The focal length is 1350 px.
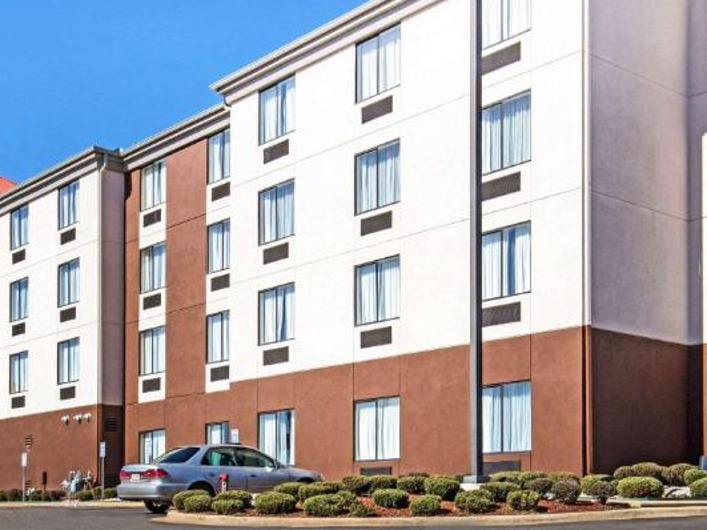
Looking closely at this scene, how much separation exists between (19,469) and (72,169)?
12.6 metres

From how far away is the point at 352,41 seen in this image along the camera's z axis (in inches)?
1537

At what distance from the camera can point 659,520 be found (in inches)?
827

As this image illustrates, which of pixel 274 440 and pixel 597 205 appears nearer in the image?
pixel 597 205

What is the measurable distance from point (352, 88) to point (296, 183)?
3.78 metres

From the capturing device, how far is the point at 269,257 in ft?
139

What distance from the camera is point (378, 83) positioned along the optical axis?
1496 inches

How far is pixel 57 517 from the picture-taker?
25.6 m

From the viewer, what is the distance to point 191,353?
47702 millimetres

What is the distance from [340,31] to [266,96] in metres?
4.77

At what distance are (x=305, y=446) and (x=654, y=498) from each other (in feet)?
49.4

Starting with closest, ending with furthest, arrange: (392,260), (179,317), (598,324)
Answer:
(598,324)
(392,260)
(179,317)

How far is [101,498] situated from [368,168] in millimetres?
17010

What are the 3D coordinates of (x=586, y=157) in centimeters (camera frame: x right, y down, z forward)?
(530, -244, 3049)

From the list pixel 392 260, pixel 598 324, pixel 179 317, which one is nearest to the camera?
pixel 598 324

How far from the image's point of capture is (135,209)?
2078 inches

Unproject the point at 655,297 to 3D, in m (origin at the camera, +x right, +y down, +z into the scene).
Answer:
(7.26, 0.79, 32.14)

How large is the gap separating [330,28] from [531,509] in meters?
20.5

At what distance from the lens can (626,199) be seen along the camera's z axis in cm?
3148

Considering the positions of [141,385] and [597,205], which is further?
[141,385]

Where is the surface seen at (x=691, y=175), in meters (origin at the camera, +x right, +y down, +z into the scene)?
(8.45, -2.25, 33.30)

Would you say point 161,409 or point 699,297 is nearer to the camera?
point 699,297

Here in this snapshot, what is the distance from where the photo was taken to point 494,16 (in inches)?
1332
